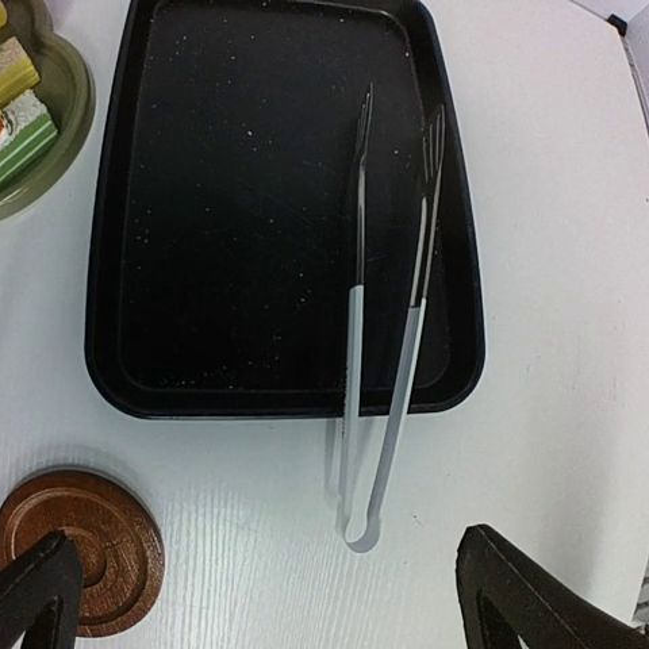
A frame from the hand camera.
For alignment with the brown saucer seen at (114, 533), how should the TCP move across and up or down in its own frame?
9.1 centimeters to the left and 12.9 centimeters down
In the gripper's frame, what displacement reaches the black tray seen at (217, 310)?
3.0 centimeters to the left, 2.7 centimeters down and 19.4 centimeters forward
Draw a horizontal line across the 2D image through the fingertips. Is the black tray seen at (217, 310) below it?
No
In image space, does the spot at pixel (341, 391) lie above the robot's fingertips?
Yes
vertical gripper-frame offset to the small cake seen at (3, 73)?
13.1 centimeters up
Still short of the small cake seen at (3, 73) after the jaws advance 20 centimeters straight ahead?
Yes
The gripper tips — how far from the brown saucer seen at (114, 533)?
19.0 centimeters
